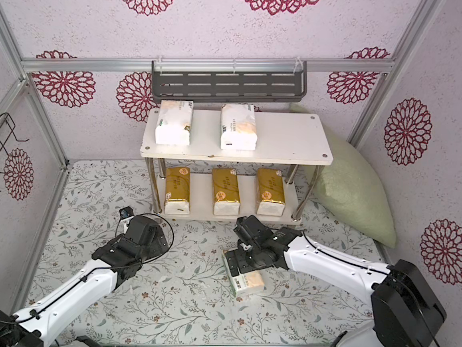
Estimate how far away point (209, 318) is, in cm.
84.5
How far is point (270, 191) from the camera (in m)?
0.955
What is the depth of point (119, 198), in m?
1.121
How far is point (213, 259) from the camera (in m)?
0.962
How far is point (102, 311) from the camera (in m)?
0.858
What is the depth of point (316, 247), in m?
0.571
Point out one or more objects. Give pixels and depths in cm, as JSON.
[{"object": "white two-tier shelf", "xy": [273, 181], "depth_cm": 98.6}]
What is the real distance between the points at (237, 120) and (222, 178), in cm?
27.4
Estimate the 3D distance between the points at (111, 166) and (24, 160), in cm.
32.0
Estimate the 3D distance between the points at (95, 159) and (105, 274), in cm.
80.4
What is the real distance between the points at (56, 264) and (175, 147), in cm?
54.9
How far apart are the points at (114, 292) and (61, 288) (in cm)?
41.1
